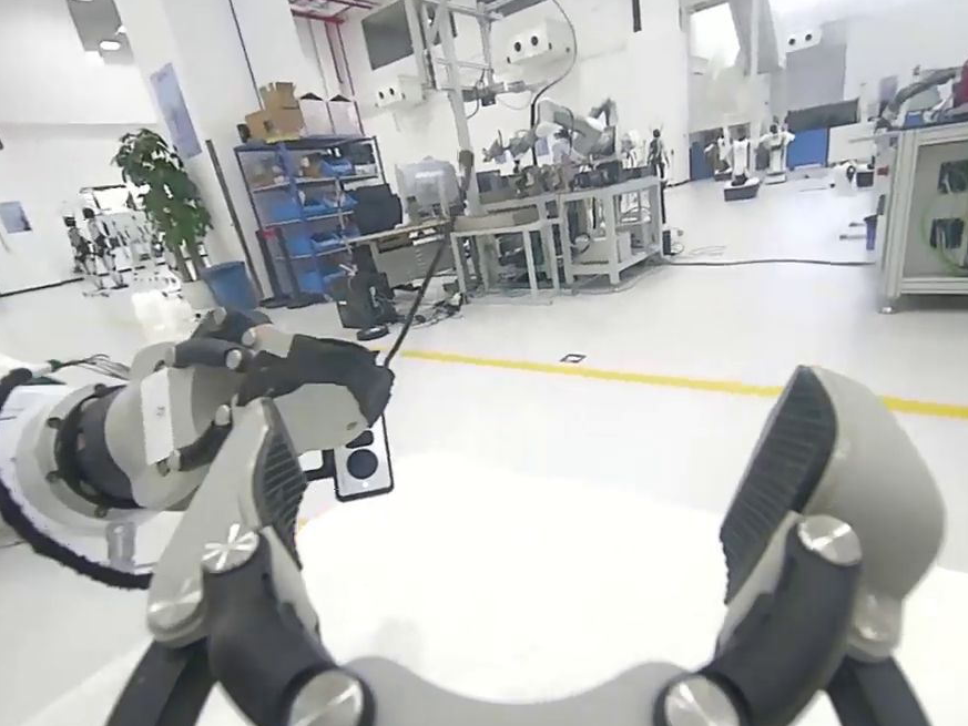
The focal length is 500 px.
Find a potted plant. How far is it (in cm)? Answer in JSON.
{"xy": [148, 161], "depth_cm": 473.2}
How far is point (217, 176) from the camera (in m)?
4.66
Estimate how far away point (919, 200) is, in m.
2.50
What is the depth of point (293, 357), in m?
0.17
